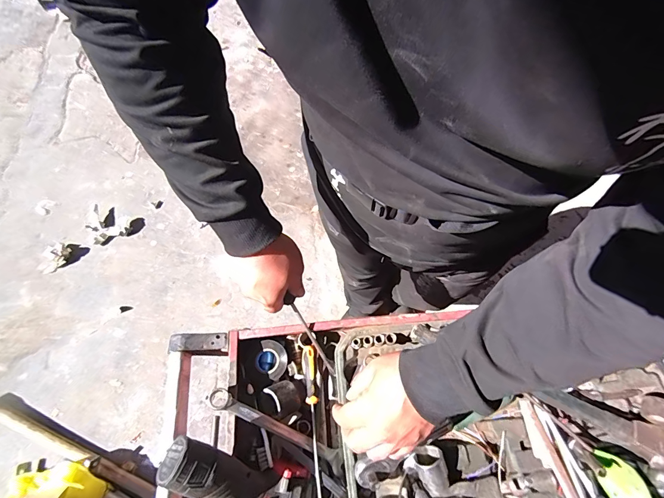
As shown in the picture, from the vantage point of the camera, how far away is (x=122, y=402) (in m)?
1.216

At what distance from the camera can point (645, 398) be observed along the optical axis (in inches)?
19.42

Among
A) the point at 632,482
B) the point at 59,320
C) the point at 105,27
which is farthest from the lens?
the point at 59,320

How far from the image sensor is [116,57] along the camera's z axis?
0.946 ft

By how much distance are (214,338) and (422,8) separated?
0.493 m

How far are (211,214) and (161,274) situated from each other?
1.232 m

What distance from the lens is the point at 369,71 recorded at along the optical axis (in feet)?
0.693

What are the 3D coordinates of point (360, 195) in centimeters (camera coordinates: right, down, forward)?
(3.2, -5.9, 37.9)

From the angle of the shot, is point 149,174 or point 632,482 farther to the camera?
point 149,174

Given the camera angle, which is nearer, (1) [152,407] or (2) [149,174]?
(1) [152,407]

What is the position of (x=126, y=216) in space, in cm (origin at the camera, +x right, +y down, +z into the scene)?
(-91.7, -14.5, 154.4)

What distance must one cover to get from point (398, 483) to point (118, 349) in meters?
1.204

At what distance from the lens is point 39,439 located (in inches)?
44.91

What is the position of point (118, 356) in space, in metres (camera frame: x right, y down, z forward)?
(-0.792, 0.399, 1.284)

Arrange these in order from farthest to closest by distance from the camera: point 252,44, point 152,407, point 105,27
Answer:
point 252,44 > point 152,407 > point 105,27

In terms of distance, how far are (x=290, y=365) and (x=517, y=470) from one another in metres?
0.349

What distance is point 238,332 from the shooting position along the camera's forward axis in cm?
53.2

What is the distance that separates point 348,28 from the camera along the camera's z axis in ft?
0.632

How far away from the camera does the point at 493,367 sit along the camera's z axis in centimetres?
33.3

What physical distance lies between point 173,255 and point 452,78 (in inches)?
58.57

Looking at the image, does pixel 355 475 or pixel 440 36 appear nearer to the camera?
pixel 440 36

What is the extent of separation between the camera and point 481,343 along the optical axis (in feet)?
1.122

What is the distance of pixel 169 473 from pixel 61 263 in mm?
1431
